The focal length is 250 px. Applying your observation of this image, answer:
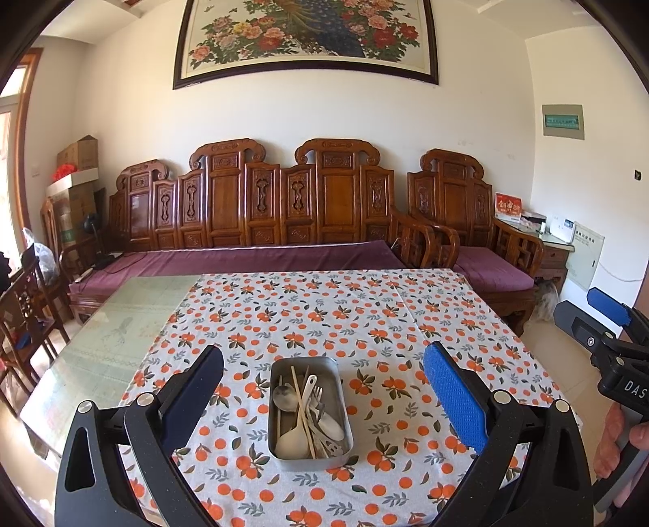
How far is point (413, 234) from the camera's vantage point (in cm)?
115.5

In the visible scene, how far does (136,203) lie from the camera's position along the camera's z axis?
1389mm

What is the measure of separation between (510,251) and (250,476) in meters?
1.746

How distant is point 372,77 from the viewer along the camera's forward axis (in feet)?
3.957

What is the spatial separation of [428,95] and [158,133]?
188.3cm

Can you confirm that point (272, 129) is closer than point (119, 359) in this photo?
No

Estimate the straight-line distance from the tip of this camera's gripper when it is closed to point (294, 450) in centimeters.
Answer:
28.7

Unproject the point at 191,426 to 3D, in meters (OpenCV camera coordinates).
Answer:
(-0.051, 0.058, 0.073)

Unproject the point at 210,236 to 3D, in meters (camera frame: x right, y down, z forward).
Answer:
(-0.731, -0.252, 1.476)

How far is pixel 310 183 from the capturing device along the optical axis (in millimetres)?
1439

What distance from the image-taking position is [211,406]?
1.283 ft

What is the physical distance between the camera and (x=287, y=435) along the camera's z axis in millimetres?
321

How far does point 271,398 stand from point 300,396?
0.176ft

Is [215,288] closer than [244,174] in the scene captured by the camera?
Yes

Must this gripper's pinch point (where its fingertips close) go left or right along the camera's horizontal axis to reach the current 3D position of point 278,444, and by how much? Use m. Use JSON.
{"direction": "left", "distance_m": 0.069}

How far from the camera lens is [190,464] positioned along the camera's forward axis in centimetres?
27.3

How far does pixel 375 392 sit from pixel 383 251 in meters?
1.041

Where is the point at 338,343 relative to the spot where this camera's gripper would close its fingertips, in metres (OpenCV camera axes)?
(0.033, 0.124, 0.439)

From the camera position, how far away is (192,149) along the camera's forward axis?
1345 millimetres

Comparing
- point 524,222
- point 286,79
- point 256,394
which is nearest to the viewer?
point 256,394

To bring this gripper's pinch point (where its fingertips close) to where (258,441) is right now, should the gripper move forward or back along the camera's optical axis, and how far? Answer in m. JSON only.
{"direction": "forward", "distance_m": 0.207}

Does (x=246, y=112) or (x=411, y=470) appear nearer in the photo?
(x=411, y=470)

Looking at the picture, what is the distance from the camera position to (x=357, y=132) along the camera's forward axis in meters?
1.376

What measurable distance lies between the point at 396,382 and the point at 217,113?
5.641 feet

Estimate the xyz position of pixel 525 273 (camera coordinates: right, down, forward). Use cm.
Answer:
(123.2, -1.4, 116.1)

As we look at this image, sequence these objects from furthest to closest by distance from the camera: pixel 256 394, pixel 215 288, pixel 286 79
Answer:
pixel 286 79 → pixel 215 288 → pixel 256 394

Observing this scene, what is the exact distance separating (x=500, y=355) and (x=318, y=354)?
1.521 feet
